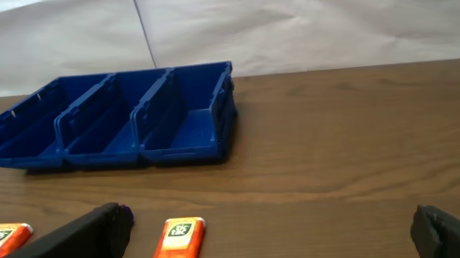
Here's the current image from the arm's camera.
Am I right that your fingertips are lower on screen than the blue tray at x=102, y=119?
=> yes
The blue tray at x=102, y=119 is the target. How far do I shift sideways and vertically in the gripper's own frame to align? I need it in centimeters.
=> left 25.8, down 14.7
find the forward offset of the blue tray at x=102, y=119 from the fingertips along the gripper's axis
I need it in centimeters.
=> 31.1
